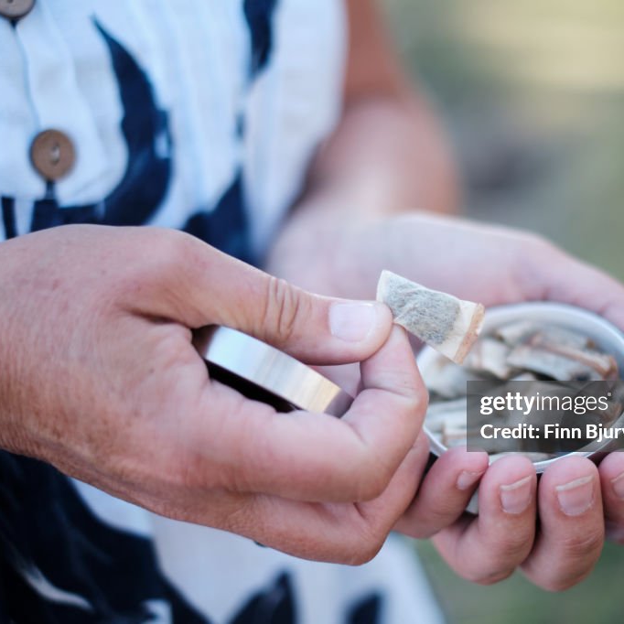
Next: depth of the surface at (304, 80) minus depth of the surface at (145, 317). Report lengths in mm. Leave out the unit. 108
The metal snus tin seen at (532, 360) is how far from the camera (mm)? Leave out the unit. 354
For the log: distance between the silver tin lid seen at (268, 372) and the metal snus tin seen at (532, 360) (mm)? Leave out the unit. 108
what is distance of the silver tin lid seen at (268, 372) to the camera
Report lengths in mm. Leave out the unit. 281
